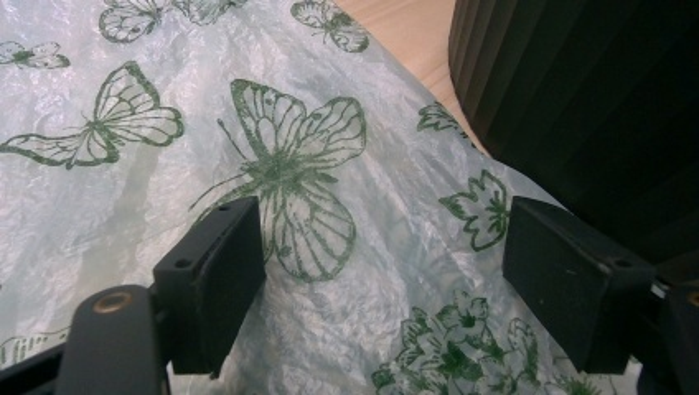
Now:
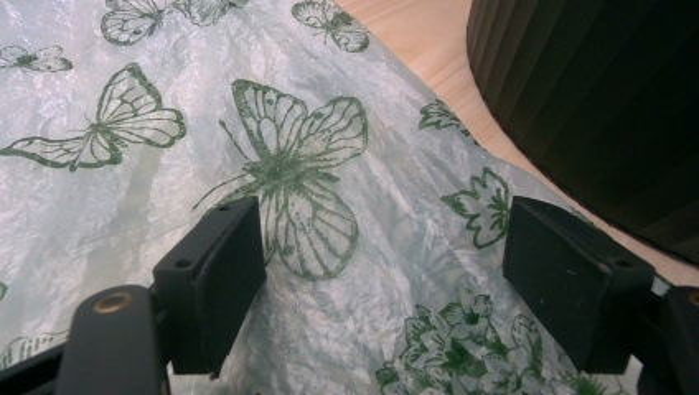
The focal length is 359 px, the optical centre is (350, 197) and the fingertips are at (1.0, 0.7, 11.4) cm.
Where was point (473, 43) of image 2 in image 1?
[454, 52]
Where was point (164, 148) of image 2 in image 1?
[161, 147]
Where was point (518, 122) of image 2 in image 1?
[497, 134]
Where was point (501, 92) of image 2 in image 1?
[482, 105]
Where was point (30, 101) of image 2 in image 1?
[26, 97]
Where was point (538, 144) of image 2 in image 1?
[517, 157]
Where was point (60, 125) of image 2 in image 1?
[56, 123]
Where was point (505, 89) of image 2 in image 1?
[485, 102]
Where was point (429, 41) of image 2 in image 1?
[411, 51]
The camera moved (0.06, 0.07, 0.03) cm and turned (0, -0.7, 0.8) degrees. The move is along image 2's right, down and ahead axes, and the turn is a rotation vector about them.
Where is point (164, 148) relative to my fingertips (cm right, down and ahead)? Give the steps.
Same point in image 1: (161, 147)
Lens distortion: small
Without the rotation = (161, 147) rotated by (0, 0.7, -0.8) degrees = (166, 150)
Disparity in x = 166 - 164 = 2 px, too small to triangulate
Estimated depth ≈ 12.7 cm
Right of the camera = (x - centre x) · depth / focal length = (164 - 350) · 12.7 / 359 = -6.6 cm
Down from the camera = (y - centre y) · depth / focal length = (148 - 197) · 12.7 / 359 = -1.7 cm
Offset = (right, down, depth) - fingertips = (-6.6, -1.7, 12.7) - (1.0, 0.7, 11.4) = (-7.6, -2.4, 1.3) cm
Would the fingertips close on that exact spot? no
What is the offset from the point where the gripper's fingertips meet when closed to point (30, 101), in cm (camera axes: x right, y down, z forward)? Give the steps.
Same point in image 1: (26, 97)
Lens distortion: small
Without the rotation = (26, 97) rotated by (0, 0.7, -0.8) degrees = (33, 103)
Disparity in x = 33 - 30 = 3 px, too small to triangulate
Estimated depth ≈ 13.8 cm
Right of the camera = (x - centre x) · depth / focal length = (30 - 350) · 13.8 / 359 = -12.3 cm
Down from the camera = (y - centre y) · depth / focal length = (101 - 197) · 13.8 / 359 = -3.7 cm
Offset = (right, down, depth) - fingertips = (-12.3, -3.7, 13.8) - (1.0, 0.7, 11.4) = (-13.3, -4.4, 2.4) cm
Would the fingertips close on that exact spot? no
